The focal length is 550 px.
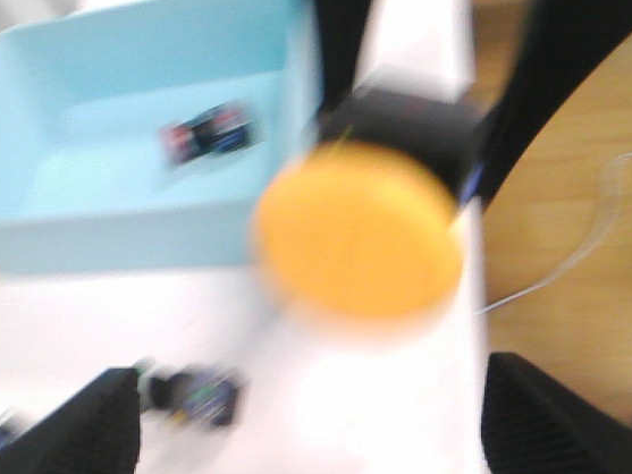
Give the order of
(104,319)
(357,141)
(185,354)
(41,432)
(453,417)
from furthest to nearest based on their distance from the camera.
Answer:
(104,319)
(185,354)
(453,417)
(357,141)
(41,432)

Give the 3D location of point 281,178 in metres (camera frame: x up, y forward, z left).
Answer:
(0.010, 0.095, 0.006)

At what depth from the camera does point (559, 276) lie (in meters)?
1.122

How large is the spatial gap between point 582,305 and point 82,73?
3.155 ft

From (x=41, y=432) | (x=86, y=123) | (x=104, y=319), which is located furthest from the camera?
(x=86, y=123)

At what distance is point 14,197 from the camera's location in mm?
513

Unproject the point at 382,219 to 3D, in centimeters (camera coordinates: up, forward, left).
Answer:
(0.3, 9.1, -1.1)

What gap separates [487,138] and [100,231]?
0.325 m

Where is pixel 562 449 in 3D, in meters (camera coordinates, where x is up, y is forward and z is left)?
(-0.030, 0.080, -0.035)

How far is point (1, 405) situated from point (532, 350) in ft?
3.021

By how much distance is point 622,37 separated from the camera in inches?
4.59

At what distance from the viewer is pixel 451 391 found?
339 millimetres

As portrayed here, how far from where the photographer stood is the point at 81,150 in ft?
1.826

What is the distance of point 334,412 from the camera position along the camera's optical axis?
35.4 cm

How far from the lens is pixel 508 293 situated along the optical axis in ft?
3.727

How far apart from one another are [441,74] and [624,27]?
37.8 cm

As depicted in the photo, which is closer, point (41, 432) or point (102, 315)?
point (41, 432)

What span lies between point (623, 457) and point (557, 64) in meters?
0.086

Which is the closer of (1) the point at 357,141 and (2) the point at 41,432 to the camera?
(2) the point at 41,432

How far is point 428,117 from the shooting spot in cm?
11.9

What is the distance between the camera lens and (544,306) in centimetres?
110.5

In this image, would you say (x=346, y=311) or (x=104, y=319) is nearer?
(x=346, y=311)

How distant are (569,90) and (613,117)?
132.4cm
